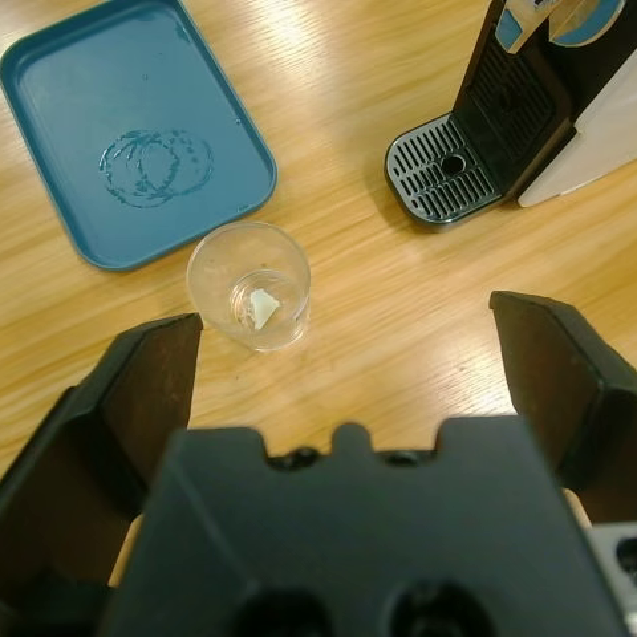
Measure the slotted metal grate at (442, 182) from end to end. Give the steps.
Physical span ≈ 8.0 cm
Opposite edges: (414, 131), (460, 216)
Span in the image = √((460 - 414)² + (216 - 131)²) = 97 px
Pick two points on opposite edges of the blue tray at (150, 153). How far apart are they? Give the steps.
Physical span ≈ 17.2 cm
Opposite edges: (40, 172), (227, 81)
Span in the image = √((227 - 40)² + (172 - 81)²) = 208 px
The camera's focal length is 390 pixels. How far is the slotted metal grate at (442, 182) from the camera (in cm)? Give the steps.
Distance = focal length · physical span / span in the image = 390 · 8.0 / 97 = 32.2 cm
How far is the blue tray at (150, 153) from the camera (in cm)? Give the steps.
Distance = focal length · physical span / span in the image = 390 · 17.2 / 208 = 32.2 cm
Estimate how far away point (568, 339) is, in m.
0.085
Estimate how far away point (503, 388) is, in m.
0.315
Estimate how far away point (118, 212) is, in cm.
31.9
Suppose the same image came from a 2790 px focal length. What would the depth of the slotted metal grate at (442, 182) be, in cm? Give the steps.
Distance = focal length · physical span / span in the image = 2790 · 8.0 / 97 = 230.1 cm
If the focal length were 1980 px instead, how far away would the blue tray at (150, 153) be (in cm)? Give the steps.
Distance = focal length · physical span / span in the image = 1980 · 17.2 / 208 = 163.7 cm
